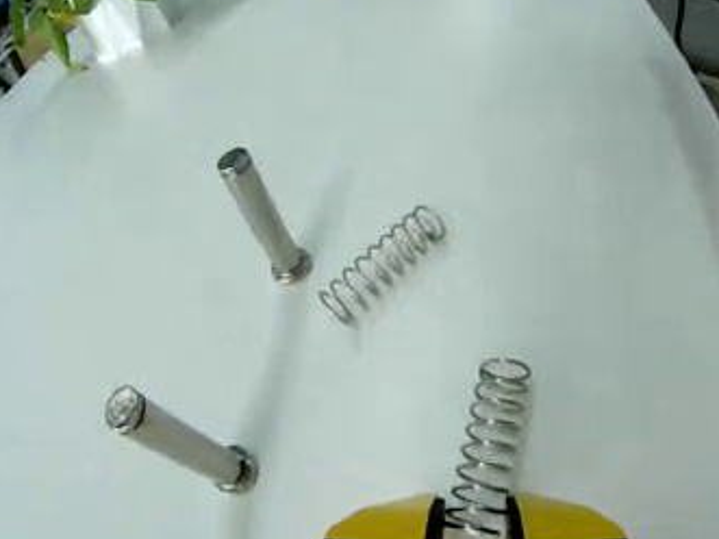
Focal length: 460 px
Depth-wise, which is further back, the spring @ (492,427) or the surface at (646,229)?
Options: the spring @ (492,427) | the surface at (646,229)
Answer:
the surface at (646,229)
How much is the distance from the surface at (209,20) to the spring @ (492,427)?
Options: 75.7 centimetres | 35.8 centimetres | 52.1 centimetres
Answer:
52.1 centimetres
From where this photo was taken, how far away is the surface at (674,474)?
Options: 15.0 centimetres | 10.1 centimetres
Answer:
10.1 centimetres
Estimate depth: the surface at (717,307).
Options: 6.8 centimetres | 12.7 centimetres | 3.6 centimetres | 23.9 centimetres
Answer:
12.7 centimetres
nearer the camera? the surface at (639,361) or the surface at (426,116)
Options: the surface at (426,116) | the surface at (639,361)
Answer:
the surface at (639,361)
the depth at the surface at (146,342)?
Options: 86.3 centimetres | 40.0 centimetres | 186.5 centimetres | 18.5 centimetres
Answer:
18.5 centimetres
